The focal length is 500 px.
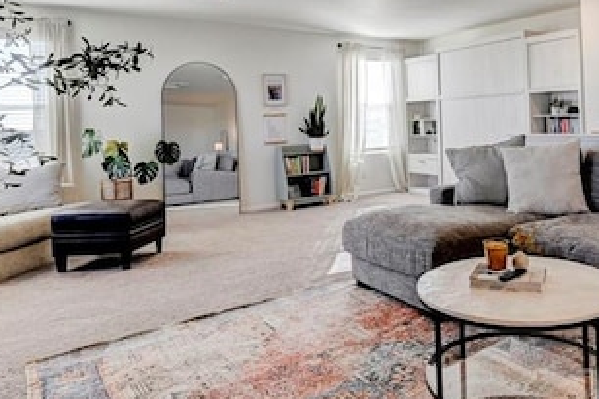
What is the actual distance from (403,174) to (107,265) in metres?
4.46

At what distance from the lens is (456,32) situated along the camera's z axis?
22.1 feet

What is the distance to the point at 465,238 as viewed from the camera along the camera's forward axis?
8.88 ft

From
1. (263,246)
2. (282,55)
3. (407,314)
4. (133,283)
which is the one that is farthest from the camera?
(282,55)

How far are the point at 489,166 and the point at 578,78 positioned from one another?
93.8 inches

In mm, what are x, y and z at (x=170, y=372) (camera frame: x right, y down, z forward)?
(-526, 739, 2492)

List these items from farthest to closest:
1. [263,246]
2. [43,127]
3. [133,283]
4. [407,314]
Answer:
[43,127] > [263,246] > [133,283] > [407,314]

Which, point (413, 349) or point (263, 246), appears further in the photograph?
point (263, 246)

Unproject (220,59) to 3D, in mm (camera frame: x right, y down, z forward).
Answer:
(-906, -1742, 6344)

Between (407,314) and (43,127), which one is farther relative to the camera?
(43,127)

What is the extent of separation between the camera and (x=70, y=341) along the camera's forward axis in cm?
300

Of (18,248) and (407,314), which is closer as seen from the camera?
(407,314)

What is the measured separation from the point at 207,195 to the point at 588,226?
4716mm

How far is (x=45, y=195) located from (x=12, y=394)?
2.91m

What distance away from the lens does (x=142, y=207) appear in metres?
4.59

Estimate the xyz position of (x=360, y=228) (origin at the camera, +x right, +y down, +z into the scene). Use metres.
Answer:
(0.40, 0.17, 3.17)

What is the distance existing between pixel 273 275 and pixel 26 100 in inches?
135

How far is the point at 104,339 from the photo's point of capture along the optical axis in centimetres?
297

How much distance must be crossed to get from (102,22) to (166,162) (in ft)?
5.38

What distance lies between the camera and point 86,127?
585 cm

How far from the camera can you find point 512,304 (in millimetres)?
1683

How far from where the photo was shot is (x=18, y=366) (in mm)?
2767

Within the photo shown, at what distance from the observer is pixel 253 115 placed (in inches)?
261
